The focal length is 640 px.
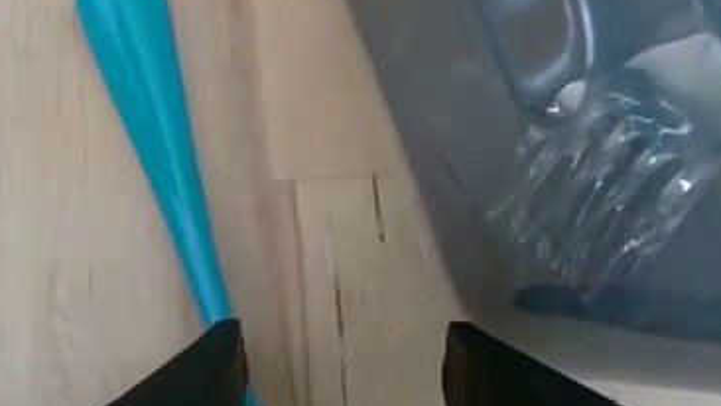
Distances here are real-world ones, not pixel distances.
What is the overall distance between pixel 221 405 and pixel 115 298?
0.039 metres

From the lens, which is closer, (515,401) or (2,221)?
(515,401)

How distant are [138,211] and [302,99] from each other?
39mm

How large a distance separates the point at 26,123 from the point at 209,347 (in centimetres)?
6.0

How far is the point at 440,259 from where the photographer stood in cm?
12.5

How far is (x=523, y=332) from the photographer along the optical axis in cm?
12.2

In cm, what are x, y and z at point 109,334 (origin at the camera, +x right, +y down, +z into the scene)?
(-4.4, 2.3, 10.7)

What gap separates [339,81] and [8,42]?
2.57 inches

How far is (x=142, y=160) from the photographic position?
116 mm

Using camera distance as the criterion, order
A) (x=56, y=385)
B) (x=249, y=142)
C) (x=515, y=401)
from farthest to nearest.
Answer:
(x=249, y=142) → (x=56, y=385) → (x=515, y=401)

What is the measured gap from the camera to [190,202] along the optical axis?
0.114 meters

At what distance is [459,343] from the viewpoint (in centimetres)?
10.1

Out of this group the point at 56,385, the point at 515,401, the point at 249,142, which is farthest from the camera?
the point at 249,142

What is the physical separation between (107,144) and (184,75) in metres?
0.020

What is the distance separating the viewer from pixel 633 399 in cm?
12.6

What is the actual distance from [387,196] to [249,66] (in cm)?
3.8

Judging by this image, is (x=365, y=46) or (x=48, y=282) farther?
(x=365, y=46)

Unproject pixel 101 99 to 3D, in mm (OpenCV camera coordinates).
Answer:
(-50, -20, 120)

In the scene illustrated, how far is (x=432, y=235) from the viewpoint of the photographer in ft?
0.412

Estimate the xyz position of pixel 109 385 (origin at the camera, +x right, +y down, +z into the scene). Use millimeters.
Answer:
(-43, 31, 105)

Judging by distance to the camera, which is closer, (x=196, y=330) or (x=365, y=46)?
(x=196, y=330)

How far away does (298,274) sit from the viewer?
0.118 m

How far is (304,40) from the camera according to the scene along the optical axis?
13.2 centimetres
